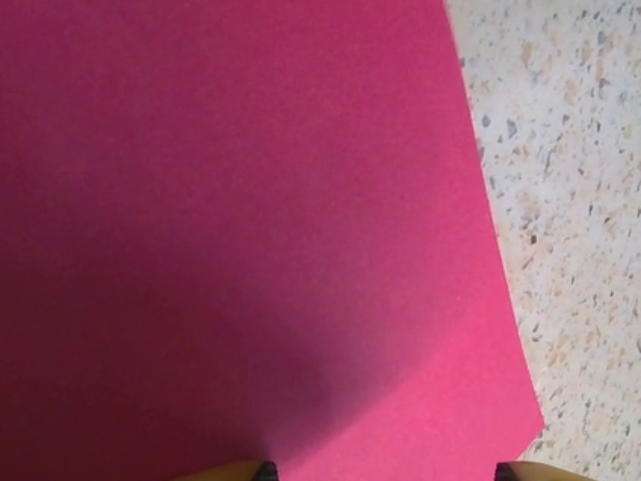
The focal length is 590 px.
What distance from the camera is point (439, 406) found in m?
0.115

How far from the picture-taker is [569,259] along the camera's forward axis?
132 mm

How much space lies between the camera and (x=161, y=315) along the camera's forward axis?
7.7 centimetres

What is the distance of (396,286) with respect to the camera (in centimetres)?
10.1

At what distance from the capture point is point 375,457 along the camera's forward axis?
10.8 centimetres

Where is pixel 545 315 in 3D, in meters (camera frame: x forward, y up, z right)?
(0.131, -0.017, 0.052)

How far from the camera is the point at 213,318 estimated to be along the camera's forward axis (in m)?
0.081

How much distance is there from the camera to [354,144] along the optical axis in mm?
89

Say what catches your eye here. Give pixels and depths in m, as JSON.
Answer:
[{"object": "sheet", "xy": [182, 198], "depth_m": 0.076}]

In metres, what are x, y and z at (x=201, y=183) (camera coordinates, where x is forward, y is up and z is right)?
(0.077, 0.007, -0.015)

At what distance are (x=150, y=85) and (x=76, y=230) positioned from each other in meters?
0.019

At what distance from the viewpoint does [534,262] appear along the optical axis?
124 mm

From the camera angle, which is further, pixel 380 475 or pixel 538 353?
pixel 538 353

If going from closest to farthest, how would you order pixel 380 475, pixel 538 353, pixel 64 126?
pixel 64 126, pixel 380 475, pixel 538 353

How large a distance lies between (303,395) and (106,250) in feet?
0.129

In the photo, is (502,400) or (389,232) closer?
(389,232)

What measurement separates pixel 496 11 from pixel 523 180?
0.108ft

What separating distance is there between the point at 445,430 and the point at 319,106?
7.2 cm
